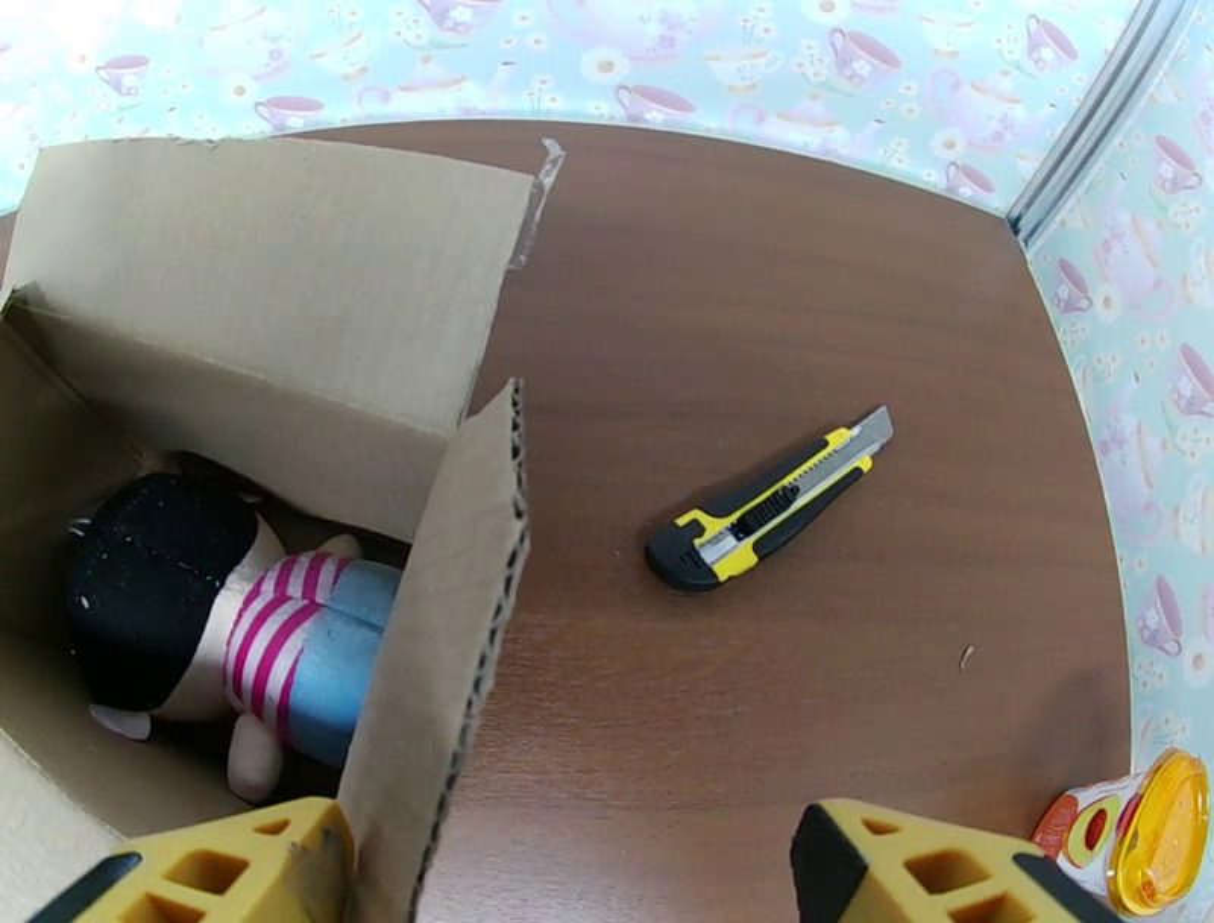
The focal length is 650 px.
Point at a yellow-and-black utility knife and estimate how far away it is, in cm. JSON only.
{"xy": [713, 542], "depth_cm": 30.5}
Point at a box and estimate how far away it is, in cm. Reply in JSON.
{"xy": [272, 308], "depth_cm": 15.2}
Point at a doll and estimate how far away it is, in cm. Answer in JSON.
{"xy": [199, 623], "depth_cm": 20.1}
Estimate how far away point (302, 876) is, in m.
0.070
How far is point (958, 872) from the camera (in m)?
0.063
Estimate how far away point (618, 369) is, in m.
0.352
